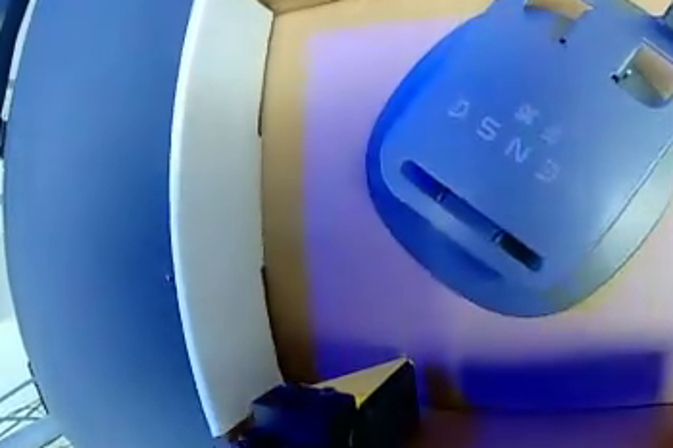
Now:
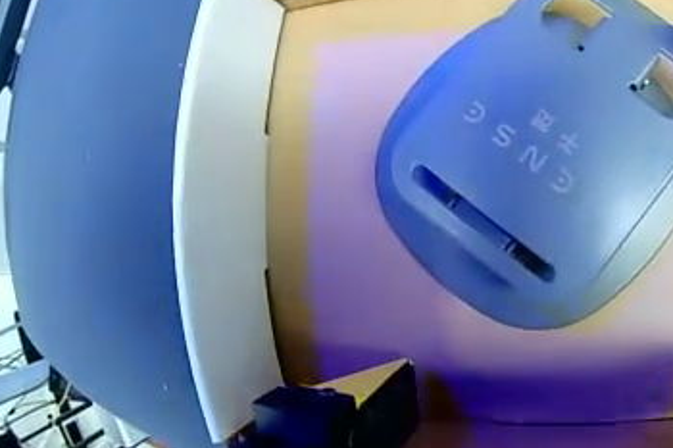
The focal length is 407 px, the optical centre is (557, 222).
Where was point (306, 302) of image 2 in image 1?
moved
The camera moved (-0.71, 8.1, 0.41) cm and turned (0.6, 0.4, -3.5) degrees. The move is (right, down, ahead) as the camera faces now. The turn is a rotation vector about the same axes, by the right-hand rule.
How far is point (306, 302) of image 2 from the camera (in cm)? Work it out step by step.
In image 1: it moved, so can't triangulate
Depth by eye ~ 11.1 cm
